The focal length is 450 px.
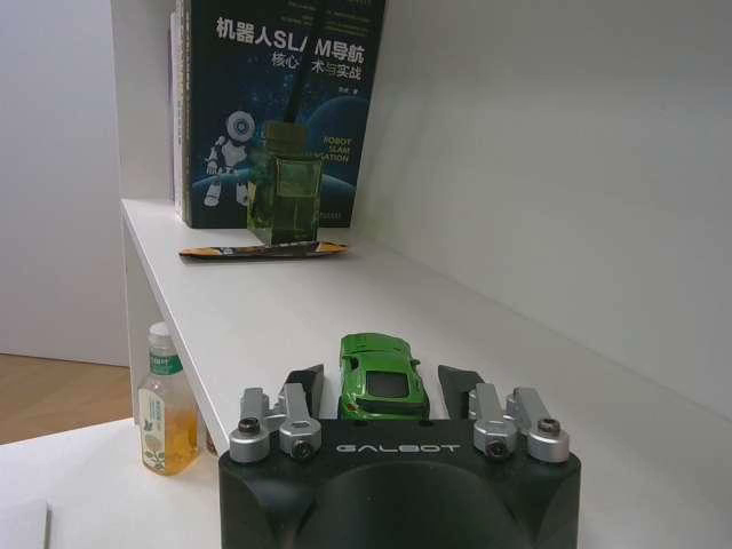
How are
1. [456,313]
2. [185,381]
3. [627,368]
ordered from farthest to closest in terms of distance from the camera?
[185,381], [456,313], [627,368]

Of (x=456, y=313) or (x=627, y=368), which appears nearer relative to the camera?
(x=627, y=368)

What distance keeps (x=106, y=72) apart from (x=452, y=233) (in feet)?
5.575

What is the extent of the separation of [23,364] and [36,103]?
48.51 inches

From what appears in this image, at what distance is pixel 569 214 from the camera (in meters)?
0.302

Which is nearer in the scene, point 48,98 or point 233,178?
point 233,178

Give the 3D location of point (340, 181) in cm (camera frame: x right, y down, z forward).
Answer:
(-2.3, -11.4, 52.3)

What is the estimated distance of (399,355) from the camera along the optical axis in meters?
0.215

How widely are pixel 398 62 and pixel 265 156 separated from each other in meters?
0.167

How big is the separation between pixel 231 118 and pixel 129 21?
0.662ft

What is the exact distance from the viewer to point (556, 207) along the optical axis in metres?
0.310

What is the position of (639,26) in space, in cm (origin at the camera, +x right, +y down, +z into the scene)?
(16.1, -14.5, 25.5)

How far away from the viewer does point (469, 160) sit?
0.377m

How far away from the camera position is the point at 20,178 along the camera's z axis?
1.675 metres

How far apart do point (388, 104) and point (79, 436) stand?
621 mm

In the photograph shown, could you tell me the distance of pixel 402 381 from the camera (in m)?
0.194

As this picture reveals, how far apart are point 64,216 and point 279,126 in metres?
1.734

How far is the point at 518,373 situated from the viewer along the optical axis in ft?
0.829

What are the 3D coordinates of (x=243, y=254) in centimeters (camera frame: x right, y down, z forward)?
(-10.0, -2.1, 38.2)

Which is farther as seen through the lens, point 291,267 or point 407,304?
point 291,267

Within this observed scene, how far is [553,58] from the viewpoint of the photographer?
303mm

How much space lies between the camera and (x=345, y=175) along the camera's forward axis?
1.713 feet

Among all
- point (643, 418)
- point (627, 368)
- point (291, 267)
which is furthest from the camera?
point (291, 267)
